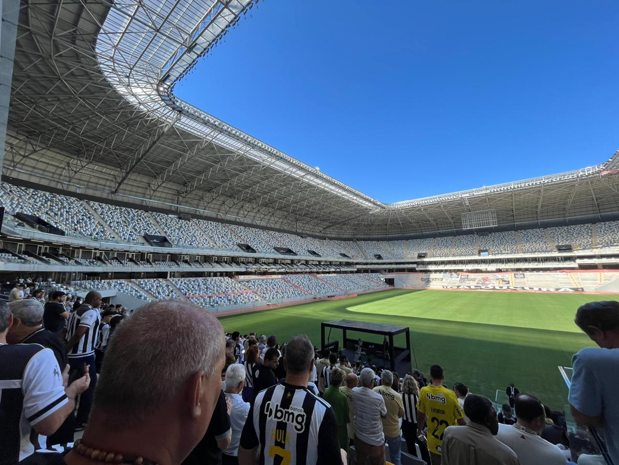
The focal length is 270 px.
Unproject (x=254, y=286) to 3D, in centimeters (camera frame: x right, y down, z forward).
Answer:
(-670, 656, 3353)

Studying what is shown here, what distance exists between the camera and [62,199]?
25.2 meters

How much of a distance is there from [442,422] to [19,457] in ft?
16.0

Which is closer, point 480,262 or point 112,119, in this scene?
point 112,119

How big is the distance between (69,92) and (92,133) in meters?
5.76

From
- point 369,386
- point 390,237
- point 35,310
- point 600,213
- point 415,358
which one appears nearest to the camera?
point 35,310

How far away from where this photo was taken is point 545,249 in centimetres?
4703

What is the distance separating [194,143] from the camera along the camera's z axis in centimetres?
2455

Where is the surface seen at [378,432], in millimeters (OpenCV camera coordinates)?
(986, 2858, 3904)

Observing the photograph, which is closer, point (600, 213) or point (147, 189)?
point (147, 189)

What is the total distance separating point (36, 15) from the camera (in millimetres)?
12008

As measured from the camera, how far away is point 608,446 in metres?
1.99

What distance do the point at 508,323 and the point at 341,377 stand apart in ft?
68.0

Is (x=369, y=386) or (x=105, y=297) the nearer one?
(x=369, y=386)

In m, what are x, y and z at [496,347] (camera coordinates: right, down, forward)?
(9.56, 5.88, 13.97)

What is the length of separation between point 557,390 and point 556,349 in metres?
5.60

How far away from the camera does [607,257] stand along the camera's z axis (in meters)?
41.5

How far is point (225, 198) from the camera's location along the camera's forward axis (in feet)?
132

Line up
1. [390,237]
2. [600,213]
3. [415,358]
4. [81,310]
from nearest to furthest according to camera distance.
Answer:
1. [81,310]
2. [415,358]
3. [600,213]
4. [390,237]

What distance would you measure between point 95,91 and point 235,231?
84.7ft

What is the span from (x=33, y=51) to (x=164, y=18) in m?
7.39

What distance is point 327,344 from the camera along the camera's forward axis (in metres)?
13.2

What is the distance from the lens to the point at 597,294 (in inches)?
1351
